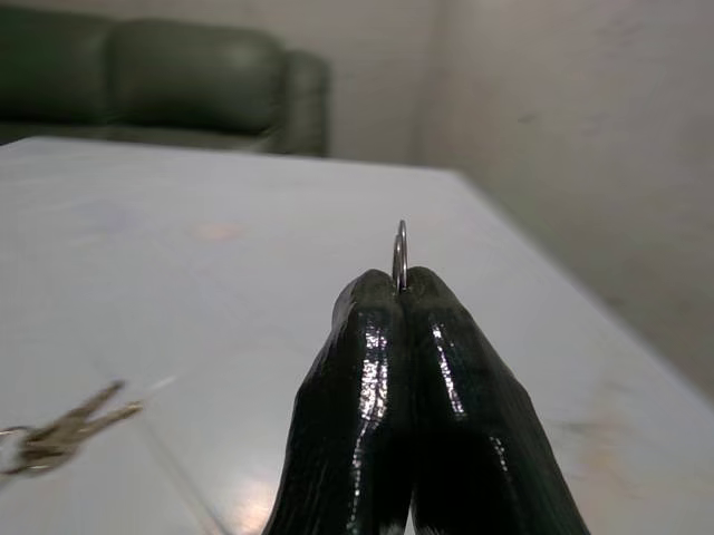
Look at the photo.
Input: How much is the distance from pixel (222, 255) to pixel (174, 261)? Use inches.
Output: 1.7 inches
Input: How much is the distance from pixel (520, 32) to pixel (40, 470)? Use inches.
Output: 40.3 inches
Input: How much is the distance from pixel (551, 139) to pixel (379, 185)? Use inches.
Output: 12.6 inches
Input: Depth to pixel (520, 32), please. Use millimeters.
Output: 920 millimeters
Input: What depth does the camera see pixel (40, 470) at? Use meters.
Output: 0.211 meters
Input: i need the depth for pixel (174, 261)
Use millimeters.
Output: 416 millimeters
